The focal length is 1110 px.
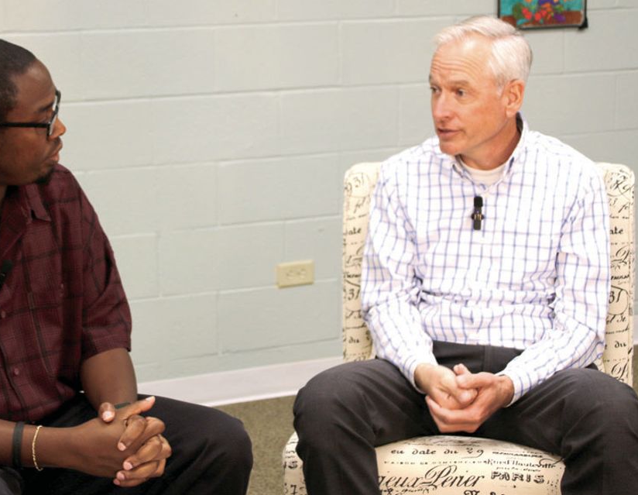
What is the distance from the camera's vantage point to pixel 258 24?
347 cm

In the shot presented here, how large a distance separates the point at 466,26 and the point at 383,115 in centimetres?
122

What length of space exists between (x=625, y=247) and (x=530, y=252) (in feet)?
0.76

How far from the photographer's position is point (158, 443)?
6.69 feet

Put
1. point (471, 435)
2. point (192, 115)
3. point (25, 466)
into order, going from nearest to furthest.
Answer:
point (25, 466) < point (471, 435) < point (192, 115)

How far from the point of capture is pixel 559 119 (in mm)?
3926

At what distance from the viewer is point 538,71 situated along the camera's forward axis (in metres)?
3.86

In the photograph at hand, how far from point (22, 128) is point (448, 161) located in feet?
3.19

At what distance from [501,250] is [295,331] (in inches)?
55.7

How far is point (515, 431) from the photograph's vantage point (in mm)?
2316

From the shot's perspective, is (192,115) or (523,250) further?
(192,115)

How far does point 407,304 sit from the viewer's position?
249 cm

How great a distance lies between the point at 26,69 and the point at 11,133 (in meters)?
0.12

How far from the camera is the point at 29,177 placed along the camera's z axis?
2.08 m

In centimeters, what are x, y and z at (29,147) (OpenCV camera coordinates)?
(-54, -19, 205)

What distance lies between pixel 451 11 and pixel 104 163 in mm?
1270

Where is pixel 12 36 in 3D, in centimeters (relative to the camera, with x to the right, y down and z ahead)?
(-89, -61, 318)

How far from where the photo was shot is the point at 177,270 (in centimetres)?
354

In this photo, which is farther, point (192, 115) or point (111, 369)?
point (192, 115)

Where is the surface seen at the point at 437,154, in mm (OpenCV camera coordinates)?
(271, -212, 2535)

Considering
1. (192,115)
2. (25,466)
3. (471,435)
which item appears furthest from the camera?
(192,115)

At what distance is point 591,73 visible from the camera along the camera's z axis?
3.94m

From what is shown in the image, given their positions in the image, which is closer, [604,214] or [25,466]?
[25,466]
